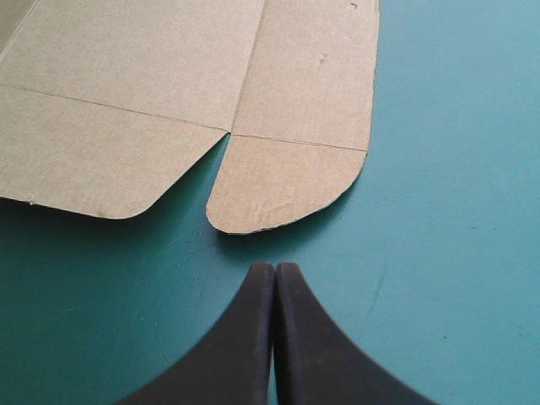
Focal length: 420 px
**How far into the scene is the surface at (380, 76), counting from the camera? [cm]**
32.0 centimetres

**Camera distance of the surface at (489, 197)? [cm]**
26.6 centimetres

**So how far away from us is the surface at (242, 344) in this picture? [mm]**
77 millimetres

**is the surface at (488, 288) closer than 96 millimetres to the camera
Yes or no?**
no

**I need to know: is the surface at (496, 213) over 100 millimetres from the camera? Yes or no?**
yes

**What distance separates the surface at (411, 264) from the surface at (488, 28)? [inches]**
8.5 inches

